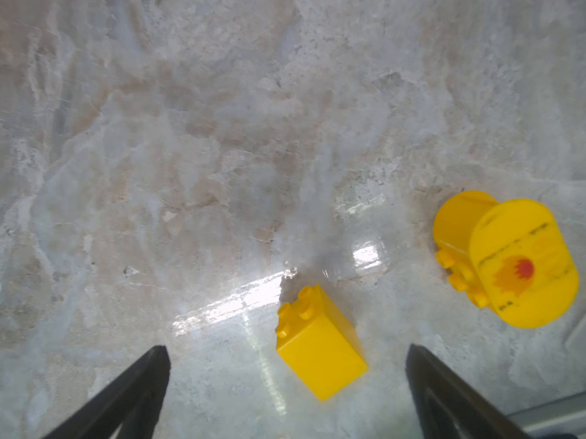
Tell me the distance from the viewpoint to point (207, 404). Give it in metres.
0.171 metres
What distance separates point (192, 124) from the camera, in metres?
0.133 metres
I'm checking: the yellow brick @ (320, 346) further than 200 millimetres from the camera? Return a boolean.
False
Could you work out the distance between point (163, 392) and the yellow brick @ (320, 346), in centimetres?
7.1 centimetres
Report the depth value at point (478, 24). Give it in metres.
0.122 metres
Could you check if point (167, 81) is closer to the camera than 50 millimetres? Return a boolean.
False
